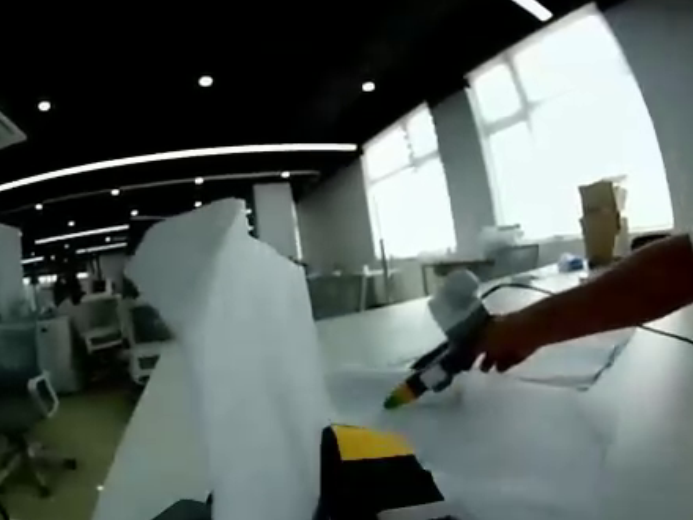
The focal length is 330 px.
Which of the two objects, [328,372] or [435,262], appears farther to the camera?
[435,262]

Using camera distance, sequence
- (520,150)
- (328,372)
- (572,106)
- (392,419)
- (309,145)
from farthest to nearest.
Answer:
(309,145)
(520,150)
(572,106)
(328,372)
(392,419)

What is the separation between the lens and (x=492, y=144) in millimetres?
2939

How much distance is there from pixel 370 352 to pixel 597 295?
0.505 metres

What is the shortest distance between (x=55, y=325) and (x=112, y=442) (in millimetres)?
1471

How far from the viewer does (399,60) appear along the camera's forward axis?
9.698 ft

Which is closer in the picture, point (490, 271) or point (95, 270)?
point (490, 271)

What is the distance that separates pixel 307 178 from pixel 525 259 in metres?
5.118

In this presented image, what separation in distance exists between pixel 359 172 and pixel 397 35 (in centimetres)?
281.5

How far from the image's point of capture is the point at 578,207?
221.0cm

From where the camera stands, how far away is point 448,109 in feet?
10.805

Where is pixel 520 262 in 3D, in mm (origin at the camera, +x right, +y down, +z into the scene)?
(1283, 9, 2208)

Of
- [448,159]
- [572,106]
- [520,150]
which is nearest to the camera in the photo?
[572,106]

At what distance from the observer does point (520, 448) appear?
0.265 metres

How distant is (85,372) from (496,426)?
3.771m

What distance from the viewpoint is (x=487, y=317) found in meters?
0.394

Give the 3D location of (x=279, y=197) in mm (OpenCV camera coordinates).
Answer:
(-1225, -1158, 6000)

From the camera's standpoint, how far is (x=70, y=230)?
487.4 cm

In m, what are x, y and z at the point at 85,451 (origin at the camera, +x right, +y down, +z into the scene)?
(-1.732, 1.298, 1.435)

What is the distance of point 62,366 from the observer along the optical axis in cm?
221.9

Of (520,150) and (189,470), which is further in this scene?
(520,150)

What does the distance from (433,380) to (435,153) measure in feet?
12.224

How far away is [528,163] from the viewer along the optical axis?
8.546 ft
